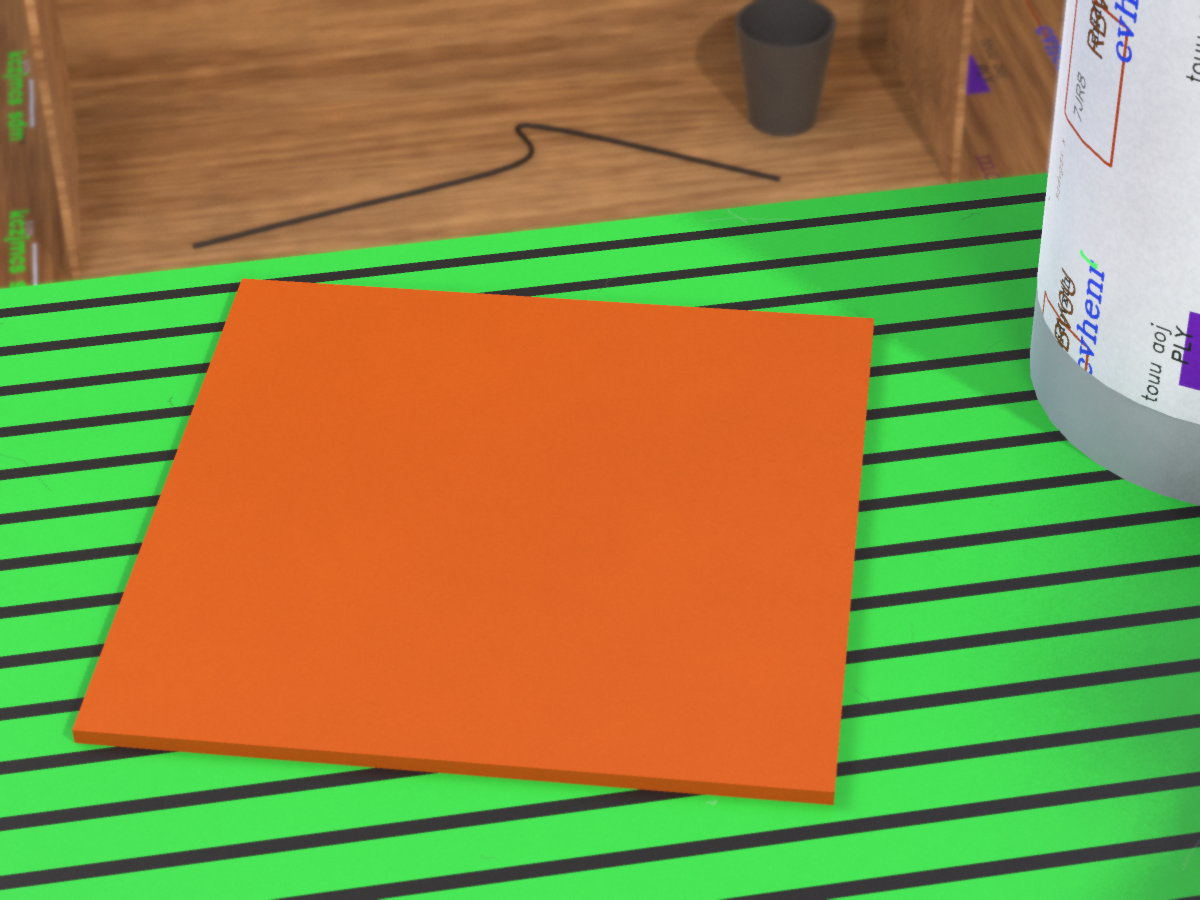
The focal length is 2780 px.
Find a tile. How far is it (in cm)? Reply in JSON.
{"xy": [504, 543], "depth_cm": 40.1}
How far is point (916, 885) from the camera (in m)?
0.354
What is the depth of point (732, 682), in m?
0.379
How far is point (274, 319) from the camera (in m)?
0.443
